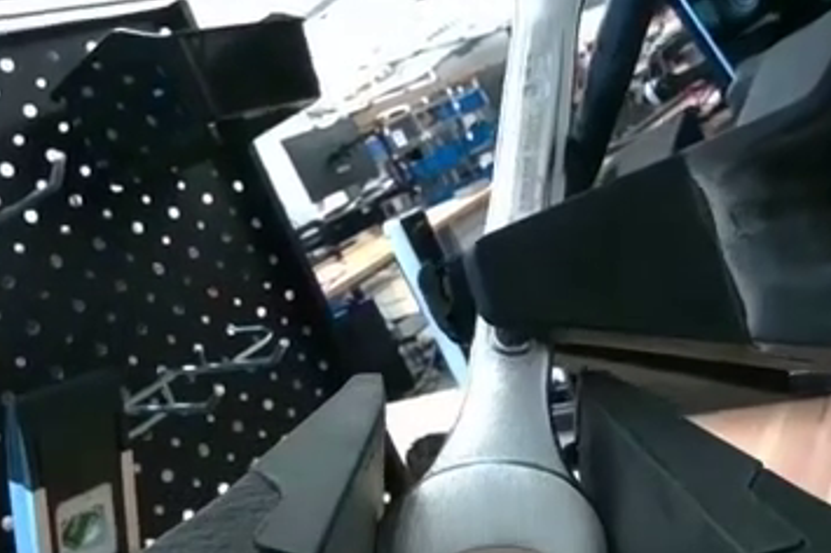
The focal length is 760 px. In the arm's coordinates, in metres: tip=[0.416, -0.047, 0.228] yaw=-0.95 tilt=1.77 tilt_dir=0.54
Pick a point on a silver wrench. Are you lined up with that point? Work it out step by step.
Silver wrench: pixel (506, 422)
Going straight down, the gripper lands at: (494, 410)
Offset right in the picture: about 0.001 m
Offset up in the picture: about -0.011 m
Picture right, in the arm's axes = (cos(yaw), sin(yaw)) = (cos(-0.95), sin(-0.95)) = (0.582, -0.813)
Picture up, in the arm's axes = (-sin(yaw), cos(yaw)) = (0.813, 0.582)
Move = offset right * picture right + offset up * picture up = 0.001 * (0.582, -0.813) + (-0.011) * (0.813, 0.582) = (-0.008, -0.007) m
Target = tip + move = (0.416, -0.047) + (-0.008, -0.007) = (0.408, -0.054) m
Distance to move = sqrt((-0.008)^2 + (-0.007)^2) = 0.011 m
Lined up (within 0.02 m)? 0.011 < 0.02, so yes
